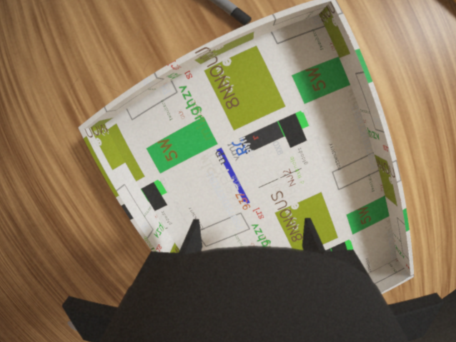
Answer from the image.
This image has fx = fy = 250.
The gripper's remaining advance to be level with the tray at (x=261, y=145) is 4.9 cm.
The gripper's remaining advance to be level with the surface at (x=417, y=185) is 5.3 cm.
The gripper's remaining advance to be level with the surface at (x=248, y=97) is 4.9 cm.
